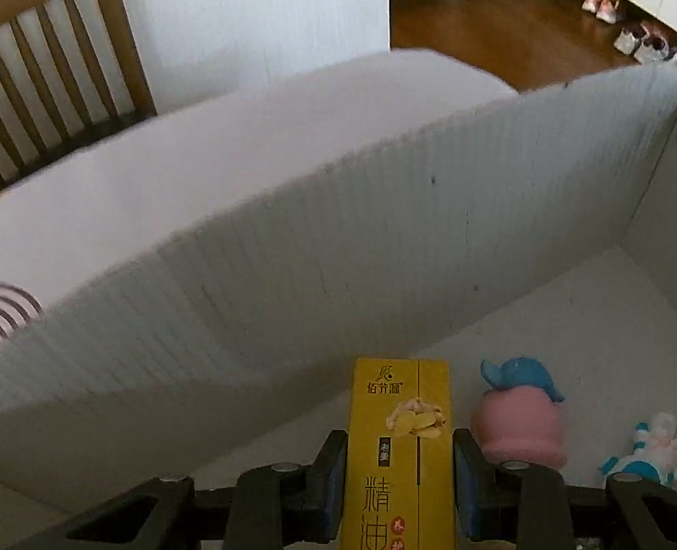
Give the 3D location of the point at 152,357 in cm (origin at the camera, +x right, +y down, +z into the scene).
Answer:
(-5.0, 2.1, 12.9)

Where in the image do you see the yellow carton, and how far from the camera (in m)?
[398, 467], 0.127 m

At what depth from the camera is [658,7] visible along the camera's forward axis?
57.12 inches

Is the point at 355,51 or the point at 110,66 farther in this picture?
the point at 355,51

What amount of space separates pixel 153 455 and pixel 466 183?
0.134 metres

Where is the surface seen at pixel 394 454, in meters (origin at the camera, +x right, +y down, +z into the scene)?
(0.014, 0.047, 0.130)

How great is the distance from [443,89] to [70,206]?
240mm

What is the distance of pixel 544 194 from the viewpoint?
16.4cm

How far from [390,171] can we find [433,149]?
13 mm

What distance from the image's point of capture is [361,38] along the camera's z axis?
1.071 metres

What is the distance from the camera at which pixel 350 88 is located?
31.7 cm

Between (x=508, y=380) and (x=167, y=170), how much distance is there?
8.74 inches

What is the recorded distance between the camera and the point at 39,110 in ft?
2.710

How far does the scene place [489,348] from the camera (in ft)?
0.663

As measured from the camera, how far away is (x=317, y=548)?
16.3 centimetres

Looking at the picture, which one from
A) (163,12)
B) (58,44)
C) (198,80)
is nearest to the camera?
(58,44)

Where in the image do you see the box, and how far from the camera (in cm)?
(473, 192), 14.7 cm

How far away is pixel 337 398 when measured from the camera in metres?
0.197

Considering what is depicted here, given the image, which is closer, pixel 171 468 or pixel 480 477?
pixel 480 477
